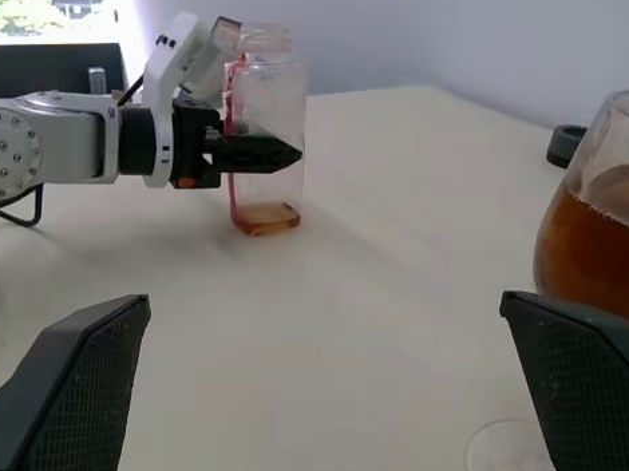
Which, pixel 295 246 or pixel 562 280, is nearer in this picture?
pixel 562 280

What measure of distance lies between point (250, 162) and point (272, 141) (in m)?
0.022

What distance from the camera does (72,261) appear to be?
39.5cm

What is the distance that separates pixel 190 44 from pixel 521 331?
332 mm

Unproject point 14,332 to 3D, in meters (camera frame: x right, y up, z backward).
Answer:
(-0.198, -0.064, -0.327)

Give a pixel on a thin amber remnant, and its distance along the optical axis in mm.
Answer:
(265, 220), 442 mm

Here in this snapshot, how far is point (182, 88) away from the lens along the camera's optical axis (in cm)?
39.3

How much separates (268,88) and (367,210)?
0.174m

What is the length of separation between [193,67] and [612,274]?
30.8 centimetres

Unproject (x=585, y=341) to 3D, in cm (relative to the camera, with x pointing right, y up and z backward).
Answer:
(4.0, -1.6, -8.0)

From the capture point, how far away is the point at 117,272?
38.8 centimetres

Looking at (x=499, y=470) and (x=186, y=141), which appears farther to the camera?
(x=186, y=141)

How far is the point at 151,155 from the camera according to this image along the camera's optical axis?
368 mm

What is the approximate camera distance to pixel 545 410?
0.092 m

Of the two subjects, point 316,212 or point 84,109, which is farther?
point 316,212

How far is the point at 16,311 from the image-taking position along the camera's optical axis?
344 millimetres

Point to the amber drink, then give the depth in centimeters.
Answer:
(614, 252), 16.8 centimeters

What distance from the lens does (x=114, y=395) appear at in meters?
0.079

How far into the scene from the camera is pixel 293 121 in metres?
0.390
